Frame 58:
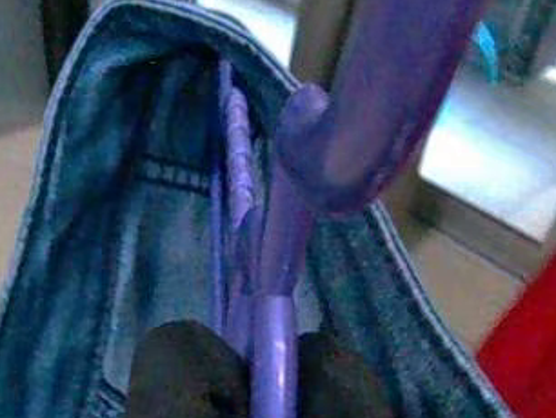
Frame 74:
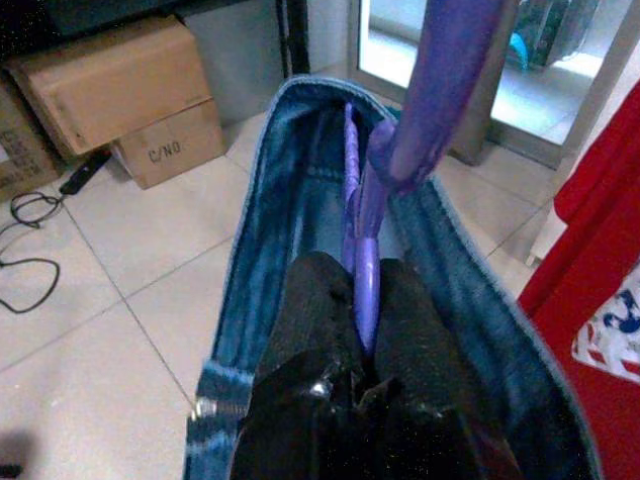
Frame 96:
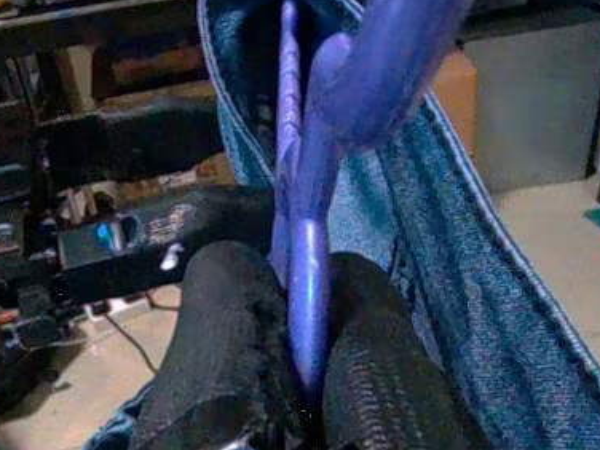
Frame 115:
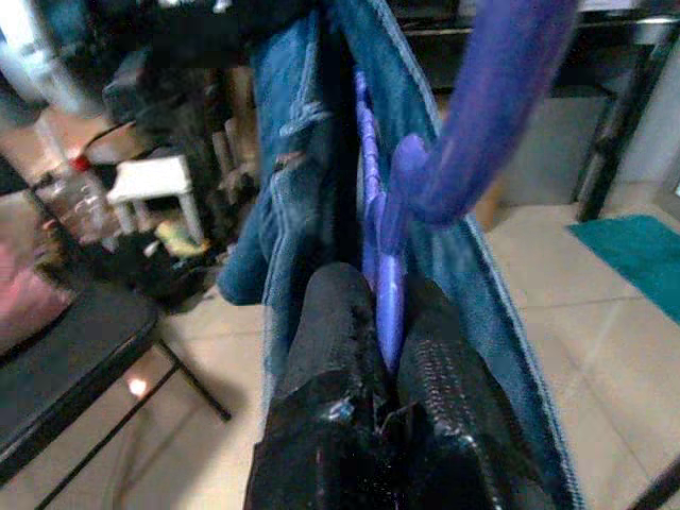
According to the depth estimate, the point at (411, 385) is 62mm from the camera.
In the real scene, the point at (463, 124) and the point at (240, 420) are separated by 1003mm, point to point.
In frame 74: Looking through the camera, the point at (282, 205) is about 186mm away.
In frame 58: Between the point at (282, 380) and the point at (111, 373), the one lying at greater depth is the point at (111, 373).
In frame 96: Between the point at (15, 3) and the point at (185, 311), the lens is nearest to the point at (185, 311).
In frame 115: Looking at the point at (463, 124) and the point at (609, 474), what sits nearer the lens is the point at (463, 124).
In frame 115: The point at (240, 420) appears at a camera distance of 950mm.
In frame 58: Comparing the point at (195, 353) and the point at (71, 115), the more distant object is the point at (71, 115).
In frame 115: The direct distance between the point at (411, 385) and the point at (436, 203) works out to 26mm.
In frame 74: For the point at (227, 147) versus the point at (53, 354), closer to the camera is the point at (53, 354).
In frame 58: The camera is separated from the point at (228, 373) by 75mm.
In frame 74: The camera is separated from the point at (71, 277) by 1038mm.
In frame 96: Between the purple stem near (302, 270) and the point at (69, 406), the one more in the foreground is the purple stem near (302, 270).
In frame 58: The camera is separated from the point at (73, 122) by 161mm.
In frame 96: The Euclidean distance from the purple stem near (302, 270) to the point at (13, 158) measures 130mm.
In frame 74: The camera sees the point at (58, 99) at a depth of 976mm.
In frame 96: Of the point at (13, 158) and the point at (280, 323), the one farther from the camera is the point at (13, 158).
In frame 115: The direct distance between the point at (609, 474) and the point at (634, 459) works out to 68mm.
